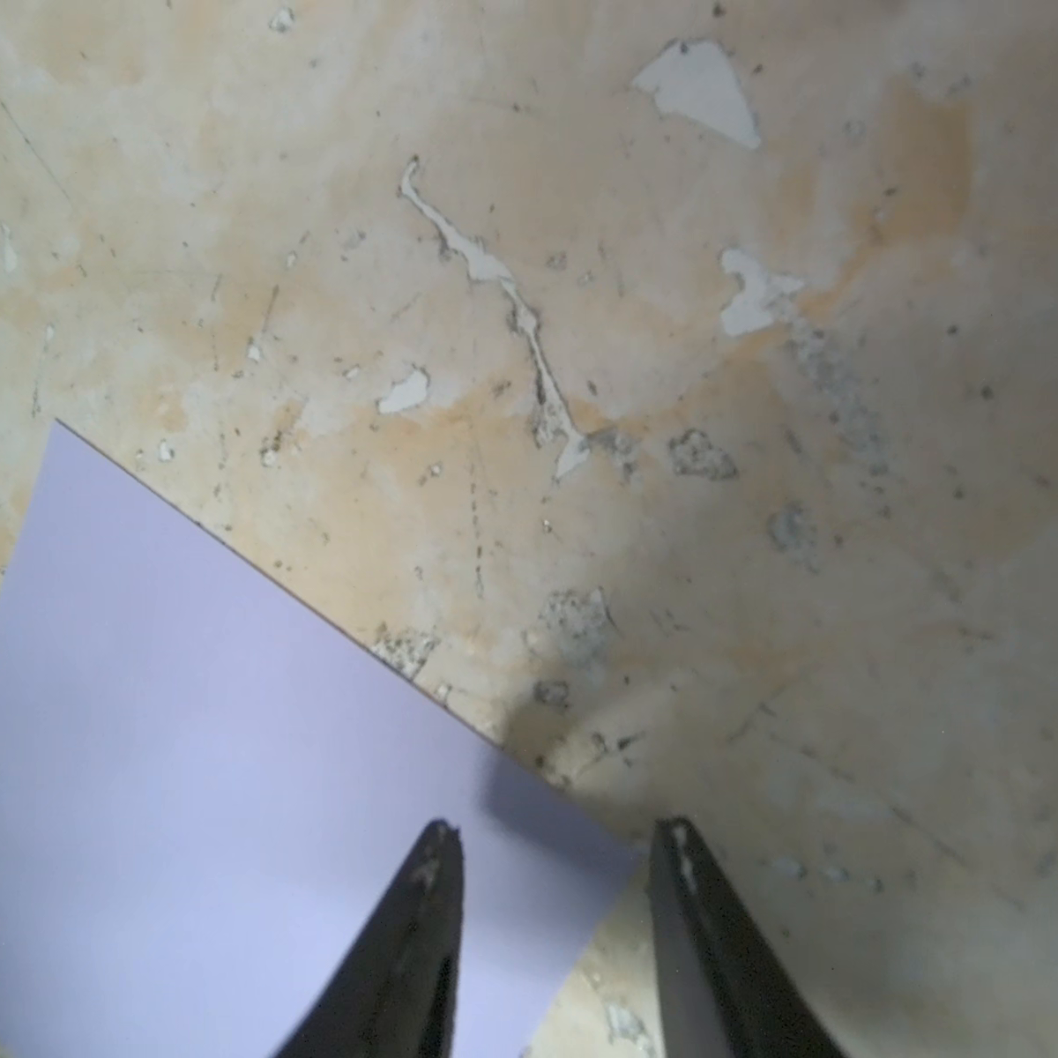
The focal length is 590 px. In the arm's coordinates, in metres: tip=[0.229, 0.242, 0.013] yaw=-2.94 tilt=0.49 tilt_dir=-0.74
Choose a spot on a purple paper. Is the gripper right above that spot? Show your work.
Purple paper: at (205, 777)
Spot straight below the gripper: (557, 826)
Gap right in the picture ≈ -0.078 m
Gap up in the picture ≈ -0.004 m
Picture right, in the arm's axes = (cos(yaw), sin(yaw)) = (cos(-2.94), sin(-2.94)) = (-0.980, -0.200)
Picture up, in the arm's axes = (-sin(yaw), cos(yaw)) = (0.200, -0.980)
Move = gap right × picture right + gap up × picture up = -0.078 × (-0.980, -0.200) + (-0.004) × (0.200, -0.980) = (0.076, 0.020) m
New position = tip + move = (0.229, 0.242) + (0.076, 0.020) = (0.305, 0.262) m
Length of the move = √(0.076² + 0.020²) = 0.079 m
Lined up (within 0.02 m)? 0.079 ≥ 0.02, so no
